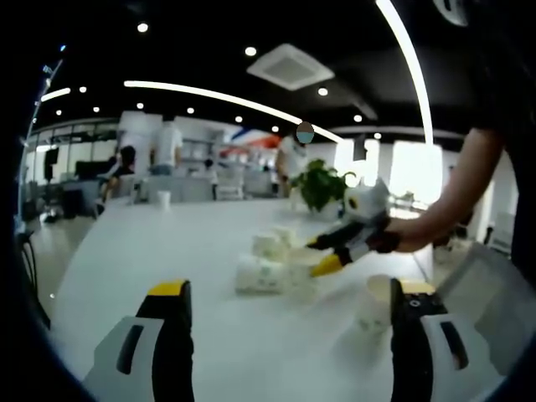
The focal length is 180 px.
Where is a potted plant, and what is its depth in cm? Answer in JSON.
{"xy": [322, 184], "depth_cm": 83.4}
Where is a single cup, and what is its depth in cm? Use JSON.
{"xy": [377, 306], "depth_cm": 16.8}
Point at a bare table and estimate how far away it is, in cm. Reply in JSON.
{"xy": [167, 243], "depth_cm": 42.7}
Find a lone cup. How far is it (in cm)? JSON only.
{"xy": [163, 198], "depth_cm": 74.7}
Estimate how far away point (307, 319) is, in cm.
24.1
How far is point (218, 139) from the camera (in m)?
4.995
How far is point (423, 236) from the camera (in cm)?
24.8
